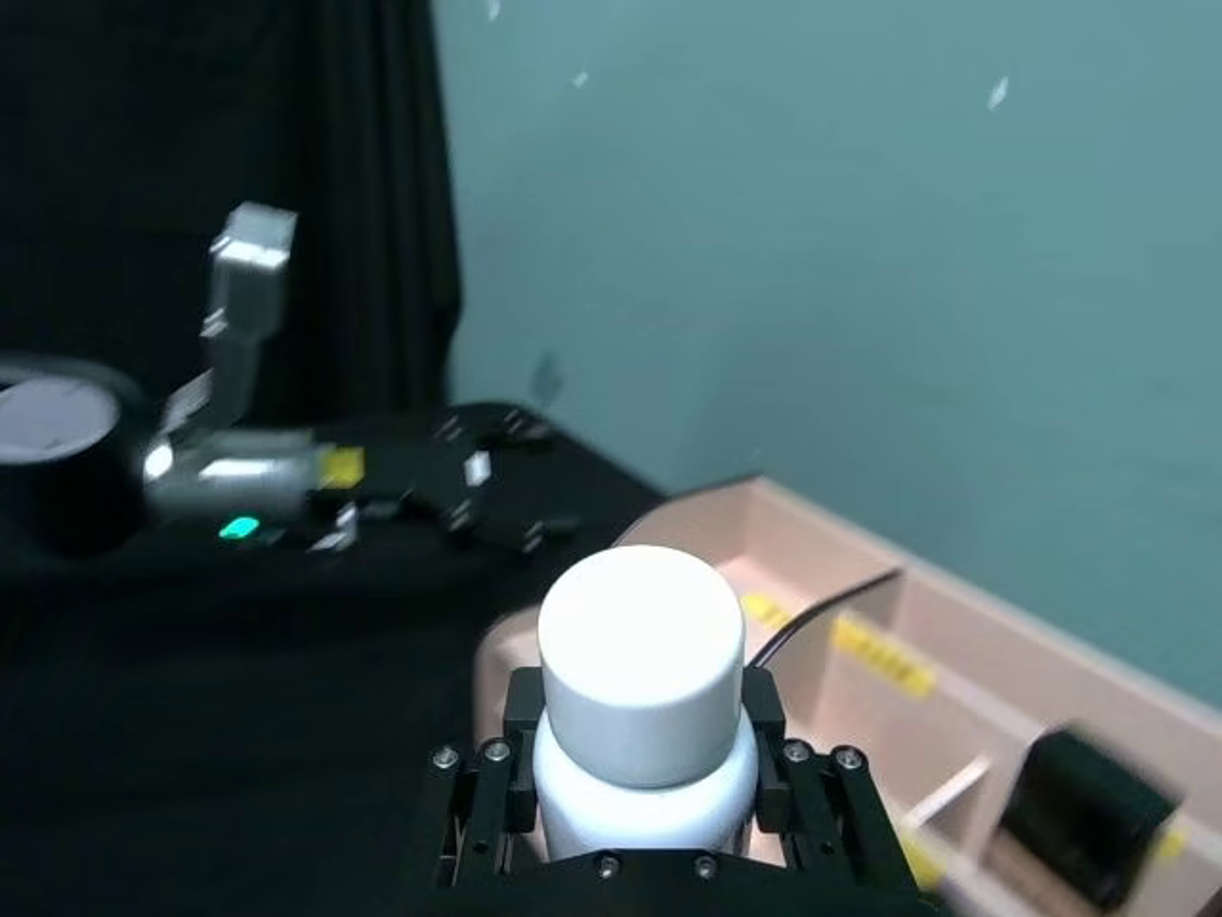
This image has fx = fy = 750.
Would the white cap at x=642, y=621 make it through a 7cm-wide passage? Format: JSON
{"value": true}

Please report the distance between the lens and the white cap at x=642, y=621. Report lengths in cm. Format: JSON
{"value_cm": 12.4}

